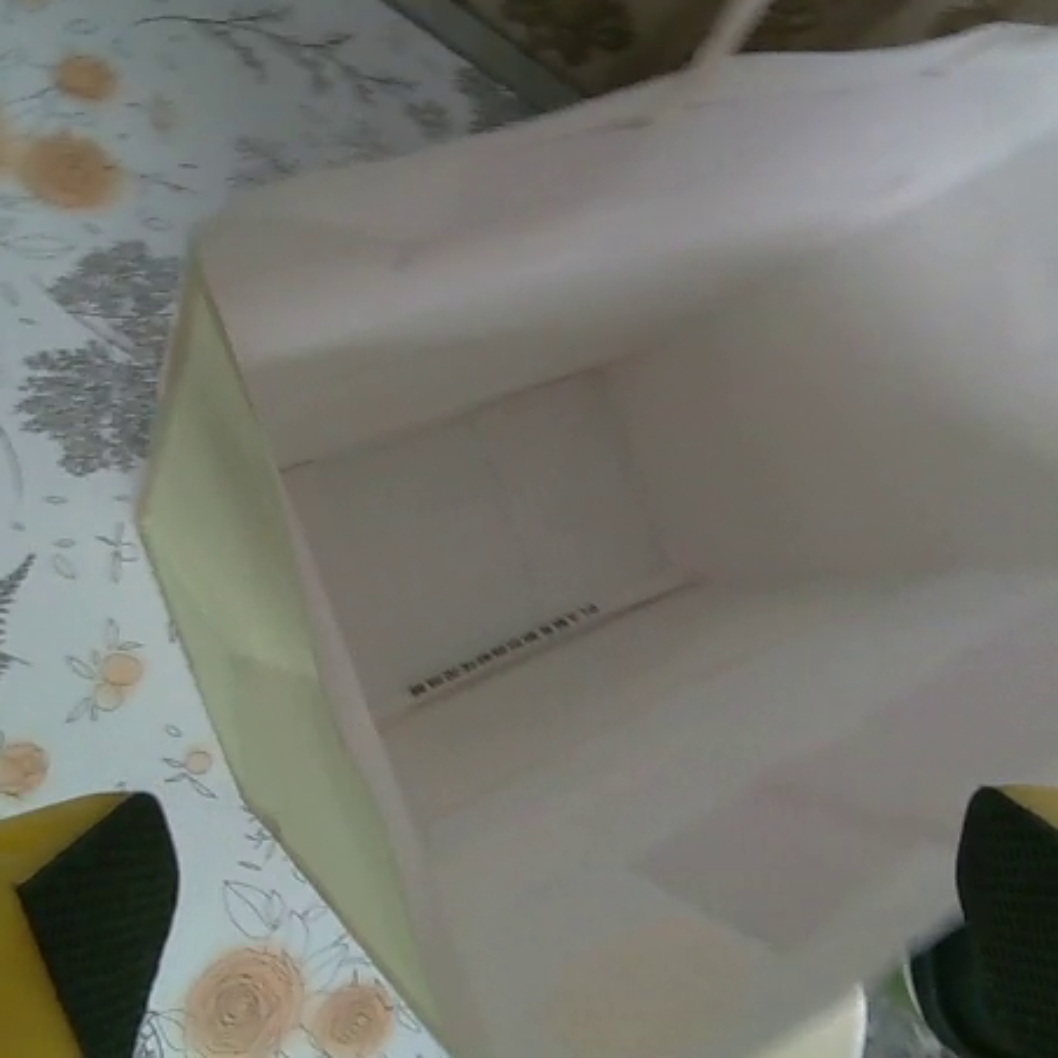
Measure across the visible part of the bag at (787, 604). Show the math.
True span ≈ 12.2 cm
Opposite edges: (627, 92), (898, 956)
Span in pixels = √((898 − 627)² + (956 − 92)²) = 906 px
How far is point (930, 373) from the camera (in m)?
0.269
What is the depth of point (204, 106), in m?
0.361
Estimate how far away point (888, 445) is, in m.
0.294
